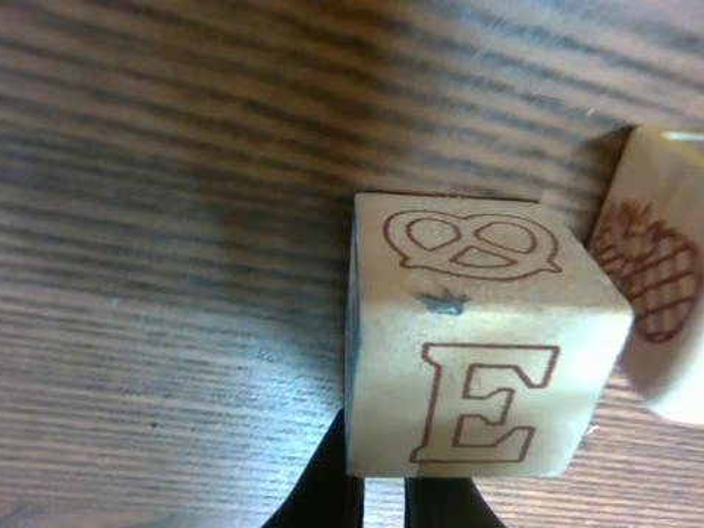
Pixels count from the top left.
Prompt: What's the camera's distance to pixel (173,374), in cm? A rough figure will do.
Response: It's roughly 9 centimeters from the lens.

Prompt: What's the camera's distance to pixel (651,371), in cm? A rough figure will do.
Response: It's roughly 6 centimeters from the lens.

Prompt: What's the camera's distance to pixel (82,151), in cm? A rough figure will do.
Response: It's roughly 7 centimeters from the lens.

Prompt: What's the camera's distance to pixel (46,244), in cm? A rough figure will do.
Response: It's roughly 8 centimeters from the lens.

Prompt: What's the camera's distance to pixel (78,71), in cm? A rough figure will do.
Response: It's roughly 6 centimeters from the lens.

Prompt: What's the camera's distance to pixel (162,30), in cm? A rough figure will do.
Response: It's roughly 6 centimeters from the lens.

